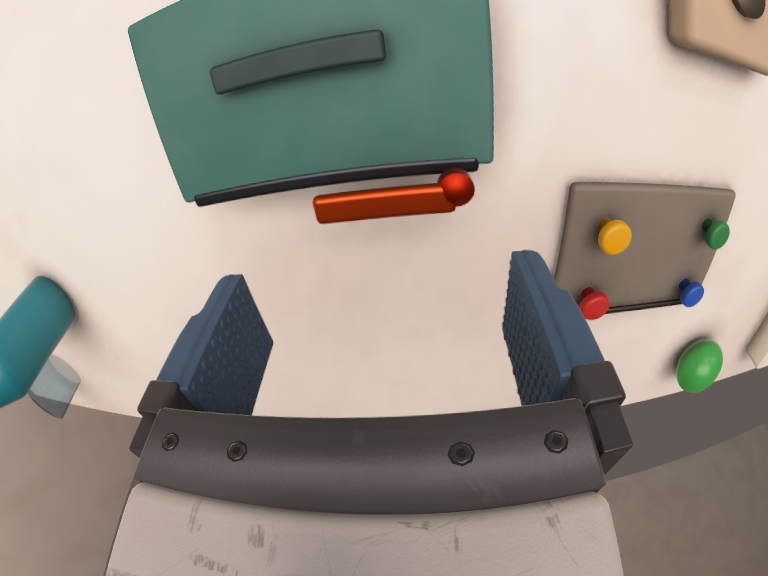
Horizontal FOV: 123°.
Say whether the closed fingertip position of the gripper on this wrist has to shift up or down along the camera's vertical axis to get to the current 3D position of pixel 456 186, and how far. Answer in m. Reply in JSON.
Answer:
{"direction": "up", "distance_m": 0.059}

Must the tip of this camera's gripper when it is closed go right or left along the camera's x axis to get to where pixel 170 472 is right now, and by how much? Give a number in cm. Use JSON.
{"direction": "left", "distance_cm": 4.2}

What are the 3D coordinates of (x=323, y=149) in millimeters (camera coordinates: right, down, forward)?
(-37, -85, 207)

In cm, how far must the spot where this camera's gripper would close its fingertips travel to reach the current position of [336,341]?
27.9

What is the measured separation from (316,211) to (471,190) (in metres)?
0.086

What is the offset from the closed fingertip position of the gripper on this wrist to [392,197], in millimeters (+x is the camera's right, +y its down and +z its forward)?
(7, -54, 56)

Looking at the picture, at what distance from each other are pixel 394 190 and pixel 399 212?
0.013 meters

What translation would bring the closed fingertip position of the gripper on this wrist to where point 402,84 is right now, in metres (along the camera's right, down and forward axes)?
(0.013, -0.120, 0.048)

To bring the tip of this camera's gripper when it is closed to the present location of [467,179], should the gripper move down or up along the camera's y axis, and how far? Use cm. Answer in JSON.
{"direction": "up", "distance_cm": 6.3}

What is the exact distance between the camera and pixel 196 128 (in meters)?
0.194

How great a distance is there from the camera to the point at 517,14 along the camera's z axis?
0.609 feet

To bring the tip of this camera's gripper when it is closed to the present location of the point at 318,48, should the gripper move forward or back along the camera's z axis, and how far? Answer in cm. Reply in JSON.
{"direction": "forward", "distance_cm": 2.4}

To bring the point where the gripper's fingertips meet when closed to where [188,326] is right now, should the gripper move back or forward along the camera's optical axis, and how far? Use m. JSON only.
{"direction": "back", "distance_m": 0.028}

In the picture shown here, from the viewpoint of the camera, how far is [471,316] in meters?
0.369

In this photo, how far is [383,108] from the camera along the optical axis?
18.9 centimetres

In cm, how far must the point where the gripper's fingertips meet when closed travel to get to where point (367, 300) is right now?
22.8

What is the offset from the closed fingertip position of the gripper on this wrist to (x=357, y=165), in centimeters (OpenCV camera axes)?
(-1.4, -8.2, 8.3)

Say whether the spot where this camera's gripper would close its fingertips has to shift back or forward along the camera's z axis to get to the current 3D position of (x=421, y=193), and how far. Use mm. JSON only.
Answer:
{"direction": "forward", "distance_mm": 54}

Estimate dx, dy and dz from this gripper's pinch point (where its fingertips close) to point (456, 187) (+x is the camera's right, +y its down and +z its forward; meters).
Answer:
(0.040, -0.058, 0.049)
